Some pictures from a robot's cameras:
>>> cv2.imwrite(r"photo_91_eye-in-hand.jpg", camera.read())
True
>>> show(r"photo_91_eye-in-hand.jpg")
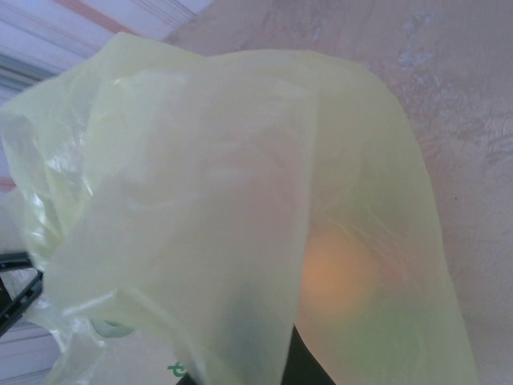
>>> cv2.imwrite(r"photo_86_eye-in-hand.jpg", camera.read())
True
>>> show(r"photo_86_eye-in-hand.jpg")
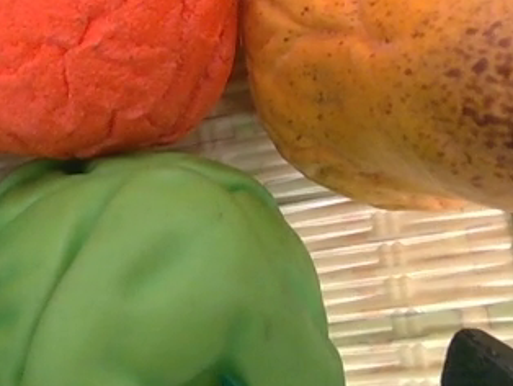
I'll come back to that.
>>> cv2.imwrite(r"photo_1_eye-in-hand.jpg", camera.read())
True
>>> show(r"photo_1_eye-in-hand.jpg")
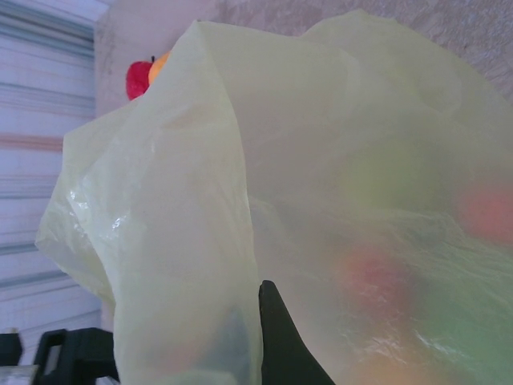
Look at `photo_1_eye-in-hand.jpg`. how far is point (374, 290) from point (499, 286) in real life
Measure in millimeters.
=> about 84 mm
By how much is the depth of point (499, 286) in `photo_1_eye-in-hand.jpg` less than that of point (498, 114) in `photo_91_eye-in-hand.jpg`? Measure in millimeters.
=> 45 mm
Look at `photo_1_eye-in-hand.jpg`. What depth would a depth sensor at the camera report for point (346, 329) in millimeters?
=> about 269 mm
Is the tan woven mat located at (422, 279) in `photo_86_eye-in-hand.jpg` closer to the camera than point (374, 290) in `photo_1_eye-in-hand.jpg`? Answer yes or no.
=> yes
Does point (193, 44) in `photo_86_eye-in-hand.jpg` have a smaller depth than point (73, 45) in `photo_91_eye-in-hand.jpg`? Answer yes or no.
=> yes
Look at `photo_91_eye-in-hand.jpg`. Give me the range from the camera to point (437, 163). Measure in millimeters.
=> about 268 mm
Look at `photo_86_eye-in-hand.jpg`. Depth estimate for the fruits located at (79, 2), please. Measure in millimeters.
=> about 89 mm
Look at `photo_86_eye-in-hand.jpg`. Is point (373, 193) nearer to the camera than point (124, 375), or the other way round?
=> point (124, 375)
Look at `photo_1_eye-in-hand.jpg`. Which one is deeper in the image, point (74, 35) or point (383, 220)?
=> point (74, 35)
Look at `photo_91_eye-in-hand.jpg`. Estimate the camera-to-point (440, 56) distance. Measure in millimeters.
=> about 279 mm
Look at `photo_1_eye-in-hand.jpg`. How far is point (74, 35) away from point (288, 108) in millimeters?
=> about 665 mm
